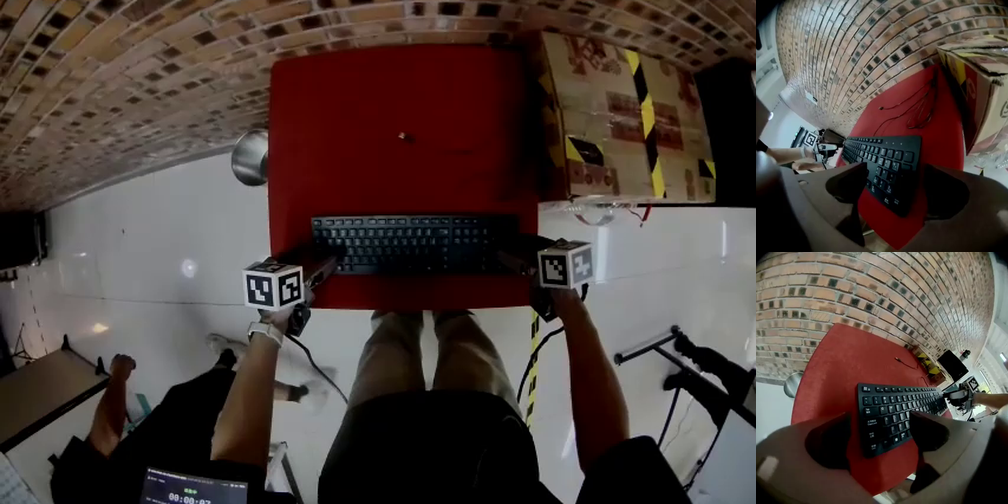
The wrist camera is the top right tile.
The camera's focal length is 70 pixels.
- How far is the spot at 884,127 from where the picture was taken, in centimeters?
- About 24.7 cm
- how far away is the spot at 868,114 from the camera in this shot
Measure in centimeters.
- About 46.1 cm
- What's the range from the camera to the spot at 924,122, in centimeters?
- About 14.1 cm
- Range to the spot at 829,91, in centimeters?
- About 76.3 cm
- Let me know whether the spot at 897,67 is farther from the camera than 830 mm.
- Nope
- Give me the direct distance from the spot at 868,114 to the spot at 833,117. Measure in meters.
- About 1.424 m
